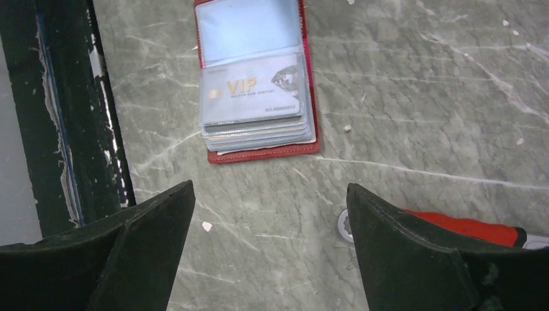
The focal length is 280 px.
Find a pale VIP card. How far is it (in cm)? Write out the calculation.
Pixel: (250, 89)
Endpoints: (201, 96), (303, 82)
Span in the image = sqrt((303 - 201)^2 + (96 - 82)^2) = 103 px
Actual span: about 9.1 cm
Depth = focal length * actual span / span in the image = 280 * 9.1 / 103 = 24.7 cm
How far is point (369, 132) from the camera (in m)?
0.239
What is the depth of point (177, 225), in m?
0.124
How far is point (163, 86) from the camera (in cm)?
28.2
